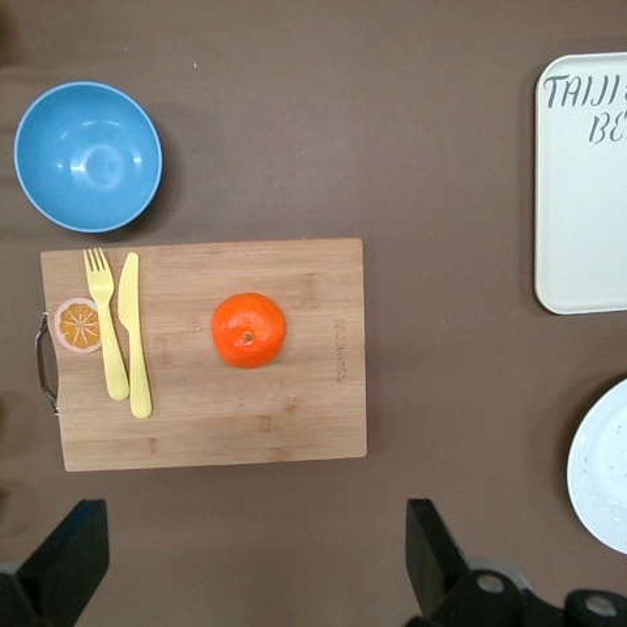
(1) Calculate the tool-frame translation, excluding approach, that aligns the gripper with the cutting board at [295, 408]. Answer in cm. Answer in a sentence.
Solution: Aligning the claw with the cutting board at [295, 408] in the end effector's frame takes 1.6 cm right and 6.7 cm down.
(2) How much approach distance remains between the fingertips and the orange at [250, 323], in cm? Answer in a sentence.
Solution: Moving straight along its axis, the tool tip reaches the level of the orange at [250, 323] after 31.8 cm.
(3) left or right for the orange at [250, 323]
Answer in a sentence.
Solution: From the hand's current position, the orange at [250, 323] is to the left.
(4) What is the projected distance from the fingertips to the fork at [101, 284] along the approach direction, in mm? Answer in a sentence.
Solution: Along the gripper's pointing direction, the fork at [101, 284] lies ahead of the fingertips by 358 mm.
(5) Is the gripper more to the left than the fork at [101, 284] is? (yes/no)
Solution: No
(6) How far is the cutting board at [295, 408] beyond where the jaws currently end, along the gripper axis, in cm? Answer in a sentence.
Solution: Along the tool axis, the cutting board at [295, 408] sits beyond the tool tip by 37.8 cm.
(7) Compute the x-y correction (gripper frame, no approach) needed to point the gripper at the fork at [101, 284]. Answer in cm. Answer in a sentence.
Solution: To center the fork at [101, 284] on the tool axis, the gripper moves 18.3 cm left and 6.7 cm up.
